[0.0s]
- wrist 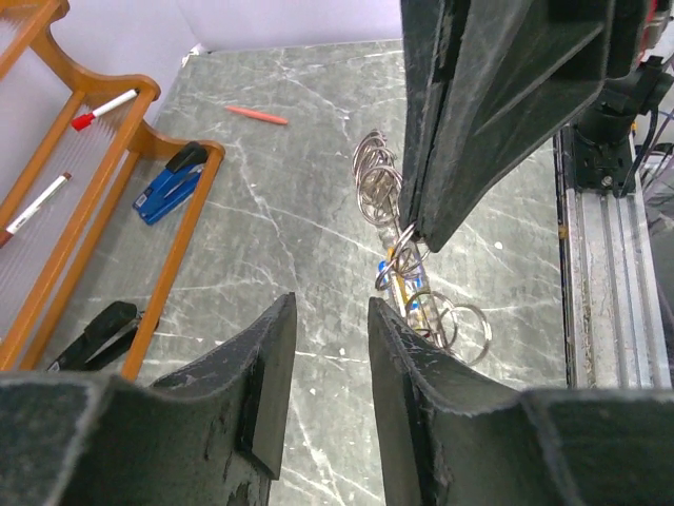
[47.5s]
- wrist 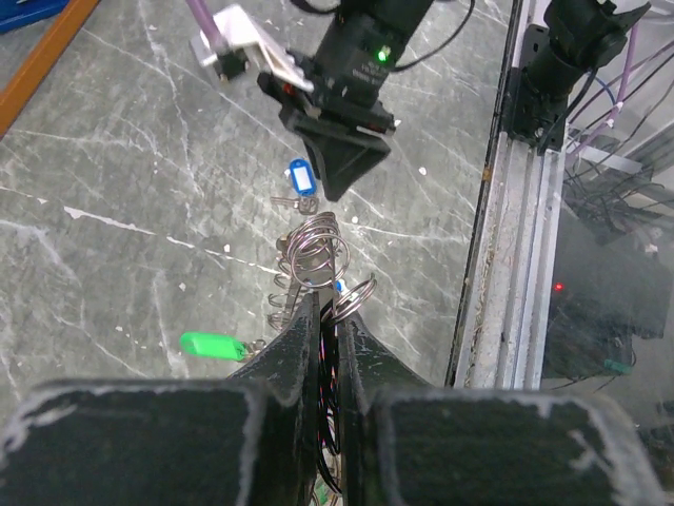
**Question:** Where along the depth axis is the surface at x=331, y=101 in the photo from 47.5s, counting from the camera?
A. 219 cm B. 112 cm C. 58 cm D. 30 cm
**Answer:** D.

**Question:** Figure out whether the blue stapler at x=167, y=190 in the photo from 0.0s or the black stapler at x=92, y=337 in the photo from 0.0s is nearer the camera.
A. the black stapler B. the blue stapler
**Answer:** A.

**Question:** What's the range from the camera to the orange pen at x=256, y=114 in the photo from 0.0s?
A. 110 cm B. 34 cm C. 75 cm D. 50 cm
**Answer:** C.

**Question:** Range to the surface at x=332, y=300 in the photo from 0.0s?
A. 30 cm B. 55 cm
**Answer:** B.

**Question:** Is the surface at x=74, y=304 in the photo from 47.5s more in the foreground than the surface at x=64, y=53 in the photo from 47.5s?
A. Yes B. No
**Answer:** A.

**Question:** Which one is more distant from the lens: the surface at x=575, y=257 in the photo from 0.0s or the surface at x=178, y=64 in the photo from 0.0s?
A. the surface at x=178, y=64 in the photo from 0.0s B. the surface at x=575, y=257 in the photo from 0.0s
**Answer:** A.

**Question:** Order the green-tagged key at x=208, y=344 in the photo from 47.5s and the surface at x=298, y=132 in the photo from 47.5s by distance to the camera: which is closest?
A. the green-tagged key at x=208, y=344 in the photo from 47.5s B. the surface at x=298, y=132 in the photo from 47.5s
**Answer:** B.

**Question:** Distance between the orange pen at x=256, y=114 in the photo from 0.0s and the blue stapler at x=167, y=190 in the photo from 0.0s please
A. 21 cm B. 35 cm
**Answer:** A.

